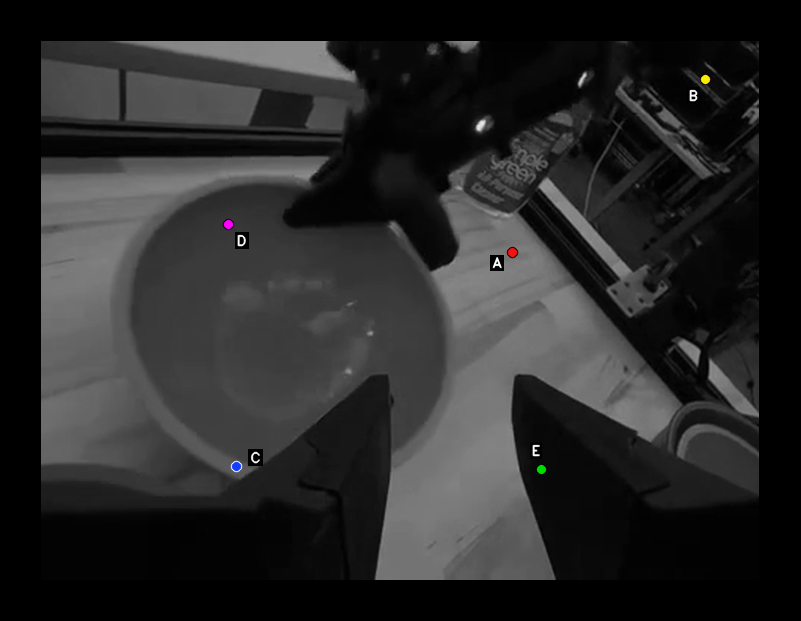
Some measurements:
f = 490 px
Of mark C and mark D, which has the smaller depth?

mark C

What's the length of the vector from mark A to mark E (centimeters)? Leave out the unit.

57.3

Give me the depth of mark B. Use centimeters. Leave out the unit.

310.0

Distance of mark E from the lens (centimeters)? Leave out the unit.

8.7

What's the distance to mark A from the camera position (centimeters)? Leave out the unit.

63.6

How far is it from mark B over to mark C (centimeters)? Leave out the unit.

389.6

